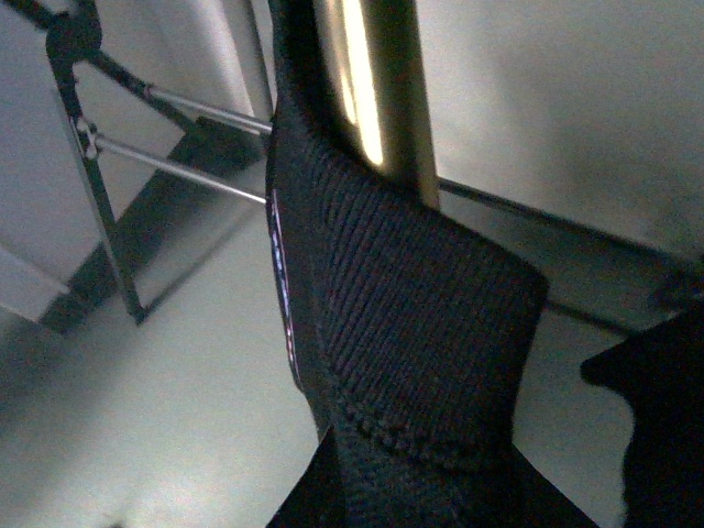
### So how far away from us is pixel x=391, y=326 in this picture? Reply in plain English.
Estimated at 2.5 inches.

### Estimate the true distance between pixel x=387, y=259 and pixel x=359, y=293. Reply in plain English.
~0.3 inches

### How far back from the lens is the metal bar near x=380, y=89? Reply in plain English.
Its depth is about 2.9 inches.

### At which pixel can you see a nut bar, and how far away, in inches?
No nut bar in view, so I can't say.

